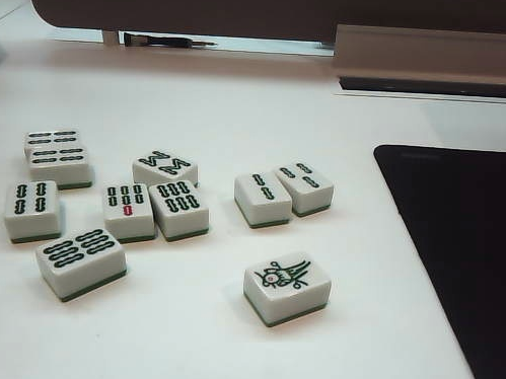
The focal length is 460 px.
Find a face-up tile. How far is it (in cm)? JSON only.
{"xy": [287, 287], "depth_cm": 26.3}
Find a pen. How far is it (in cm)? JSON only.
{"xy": [166, 40], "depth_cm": 68.9}
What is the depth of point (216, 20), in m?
0.656
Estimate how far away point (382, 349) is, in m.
0.259
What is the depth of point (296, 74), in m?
0.623
